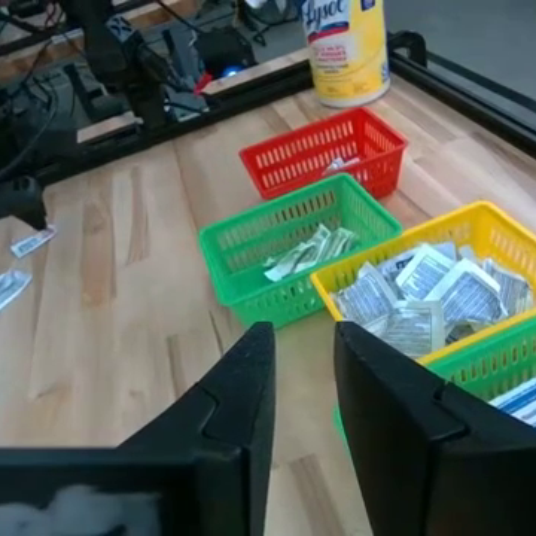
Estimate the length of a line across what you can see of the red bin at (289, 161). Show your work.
Real size ≈ 17.2 cm
Opposite edges: (240, 155), (402, 152)
Size in pixels = √((402 − 240)² + (155 − 152)²) = 162 px
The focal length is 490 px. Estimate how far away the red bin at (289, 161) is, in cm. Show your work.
Distance from the camera = focal length × real size / size in pixels = 490 × 17.2 / 162 = 52.0 cm
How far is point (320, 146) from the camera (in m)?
0.543
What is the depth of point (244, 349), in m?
0.092
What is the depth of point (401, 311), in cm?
30.6
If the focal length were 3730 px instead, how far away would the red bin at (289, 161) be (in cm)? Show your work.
Distance from the camera = focal length × real size / size in pixels = 3730 × 17.2 / 162 = 396.0 cm
